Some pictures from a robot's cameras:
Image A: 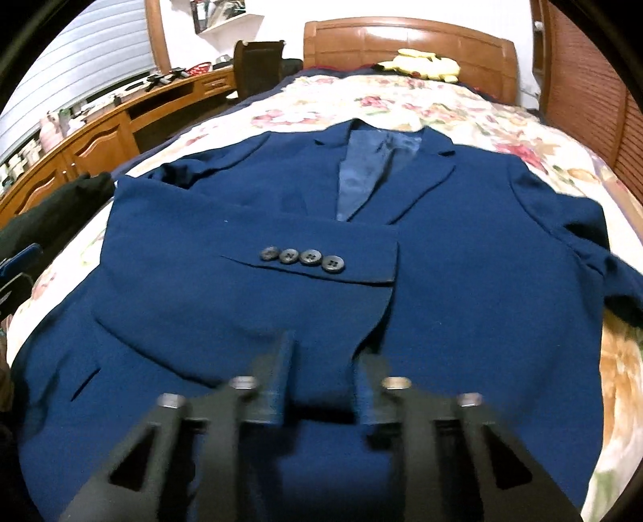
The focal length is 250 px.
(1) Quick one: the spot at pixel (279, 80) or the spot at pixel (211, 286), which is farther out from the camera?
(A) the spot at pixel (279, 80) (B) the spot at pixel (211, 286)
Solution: A
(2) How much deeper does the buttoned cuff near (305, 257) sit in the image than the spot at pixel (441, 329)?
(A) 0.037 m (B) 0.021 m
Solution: A
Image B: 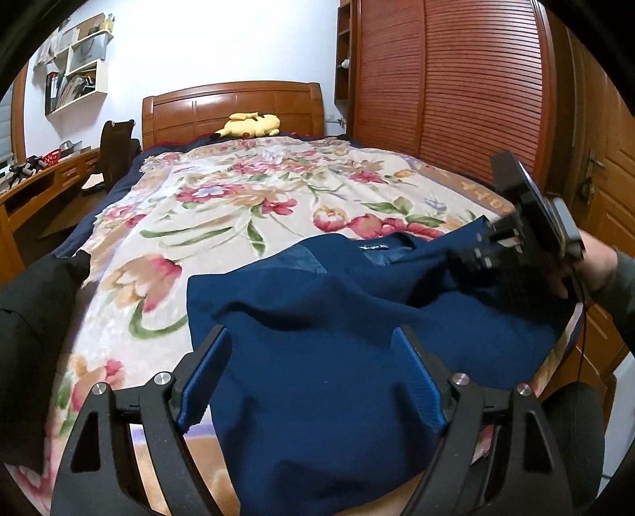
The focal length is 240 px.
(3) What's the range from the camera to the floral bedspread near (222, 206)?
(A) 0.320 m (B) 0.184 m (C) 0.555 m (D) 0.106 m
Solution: C
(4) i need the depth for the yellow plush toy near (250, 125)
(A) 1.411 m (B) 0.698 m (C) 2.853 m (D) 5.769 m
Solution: A
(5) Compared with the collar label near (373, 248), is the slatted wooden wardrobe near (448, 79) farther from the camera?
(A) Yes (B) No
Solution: A
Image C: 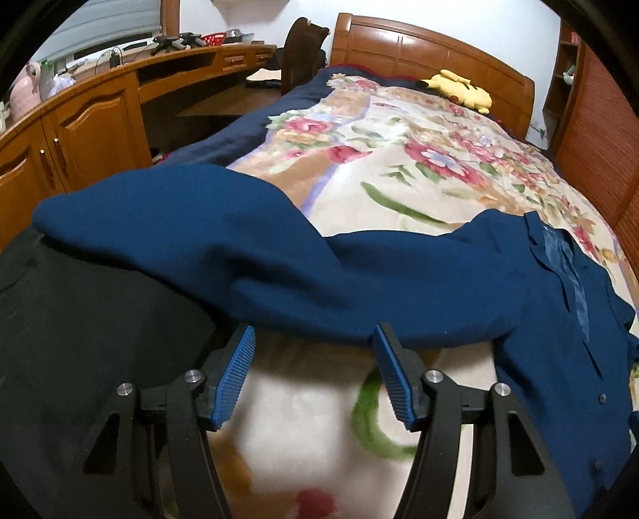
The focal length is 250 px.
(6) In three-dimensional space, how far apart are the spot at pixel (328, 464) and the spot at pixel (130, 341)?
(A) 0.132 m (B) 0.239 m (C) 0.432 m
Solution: A
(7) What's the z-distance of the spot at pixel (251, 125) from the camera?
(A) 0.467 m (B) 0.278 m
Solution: A
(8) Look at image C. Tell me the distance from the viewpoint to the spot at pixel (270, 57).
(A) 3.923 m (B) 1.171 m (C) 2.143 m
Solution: B
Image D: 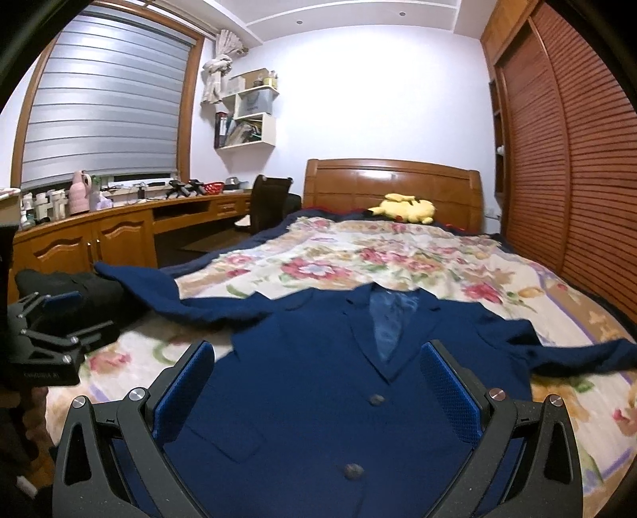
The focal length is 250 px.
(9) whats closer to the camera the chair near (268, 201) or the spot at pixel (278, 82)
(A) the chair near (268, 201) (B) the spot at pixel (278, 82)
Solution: A
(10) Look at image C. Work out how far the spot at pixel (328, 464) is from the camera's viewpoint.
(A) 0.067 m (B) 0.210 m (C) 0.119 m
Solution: C
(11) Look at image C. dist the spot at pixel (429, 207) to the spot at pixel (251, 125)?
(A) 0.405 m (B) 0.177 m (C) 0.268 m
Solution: A
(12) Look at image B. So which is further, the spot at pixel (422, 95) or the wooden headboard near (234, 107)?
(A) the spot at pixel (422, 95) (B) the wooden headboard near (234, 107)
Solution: B
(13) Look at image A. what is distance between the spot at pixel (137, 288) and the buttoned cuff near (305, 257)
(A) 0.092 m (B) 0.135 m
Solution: B
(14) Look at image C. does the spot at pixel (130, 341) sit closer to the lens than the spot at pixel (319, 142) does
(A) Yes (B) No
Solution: A
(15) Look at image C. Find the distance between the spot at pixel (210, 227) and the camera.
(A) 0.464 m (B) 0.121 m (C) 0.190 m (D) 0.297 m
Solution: B
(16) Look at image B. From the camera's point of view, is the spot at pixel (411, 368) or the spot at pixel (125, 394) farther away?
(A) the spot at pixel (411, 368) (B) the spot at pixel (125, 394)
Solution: A
